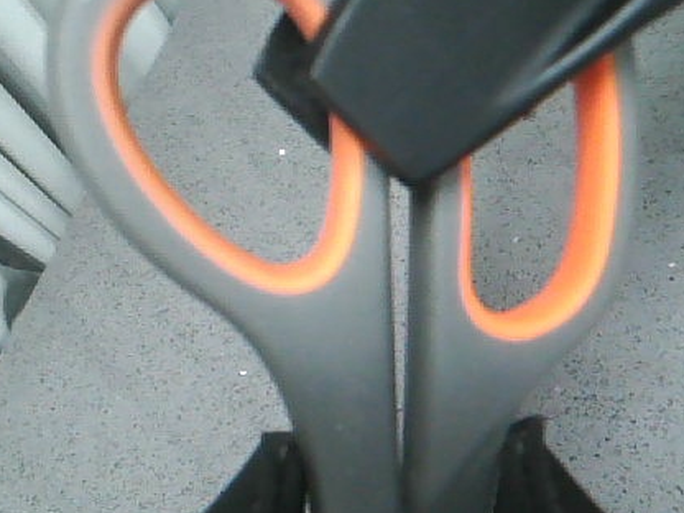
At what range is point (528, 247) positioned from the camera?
458 millimetres

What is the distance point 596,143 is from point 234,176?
0.50m

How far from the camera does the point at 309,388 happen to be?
0.10 metres

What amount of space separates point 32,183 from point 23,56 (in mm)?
91

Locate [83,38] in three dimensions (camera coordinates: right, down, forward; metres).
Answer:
(-0.026, -0.022, 0.086)

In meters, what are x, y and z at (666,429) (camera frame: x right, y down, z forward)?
(0.151, 0.081, 0.368)

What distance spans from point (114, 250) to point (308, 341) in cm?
50.6

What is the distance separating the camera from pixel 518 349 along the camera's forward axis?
0.313 ft

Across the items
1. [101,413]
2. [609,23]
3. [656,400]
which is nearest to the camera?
[609,23]

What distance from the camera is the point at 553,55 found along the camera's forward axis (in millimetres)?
89

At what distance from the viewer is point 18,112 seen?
604mm

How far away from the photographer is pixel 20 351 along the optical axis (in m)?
0.55

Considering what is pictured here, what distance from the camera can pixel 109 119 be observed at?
0.289 ft

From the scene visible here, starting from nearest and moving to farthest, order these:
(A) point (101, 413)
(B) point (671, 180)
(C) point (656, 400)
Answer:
(C) point (656, 400) → (B) point (671, 180) → (A) point (101, 413)

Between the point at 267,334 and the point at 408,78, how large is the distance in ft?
0.11

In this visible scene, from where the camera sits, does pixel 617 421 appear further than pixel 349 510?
Yes

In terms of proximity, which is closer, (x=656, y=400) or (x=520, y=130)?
(x=656, y=400)

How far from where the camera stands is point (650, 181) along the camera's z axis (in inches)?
17.92

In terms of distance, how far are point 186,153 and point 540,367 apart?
54.4 cm

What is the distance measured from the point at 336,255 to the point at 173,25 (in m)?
0.69

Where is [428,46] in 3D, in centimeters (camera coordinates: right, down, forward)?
(1.0, -2.3, 9.0)

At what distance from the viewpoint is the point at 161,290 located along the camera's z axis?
0.54 metres

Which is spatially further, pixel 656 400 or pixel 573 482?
pixel 656 400
